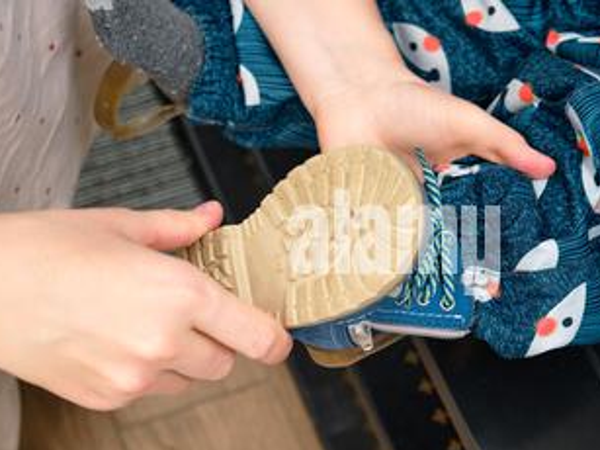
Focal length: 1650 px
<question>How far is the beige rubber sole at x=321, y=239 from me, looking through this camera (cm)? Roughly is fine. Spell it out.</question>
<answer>ninety-five centimetres</answer>
